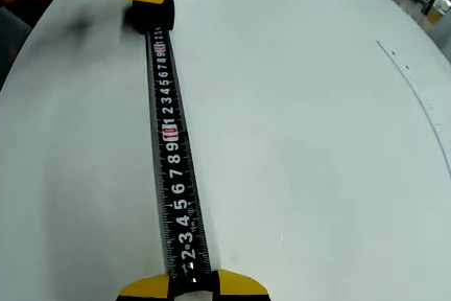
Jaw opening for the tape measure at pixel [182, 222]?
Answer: about 0.9 inches
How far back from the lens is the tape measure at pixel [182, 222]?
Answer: about 4.6 inches
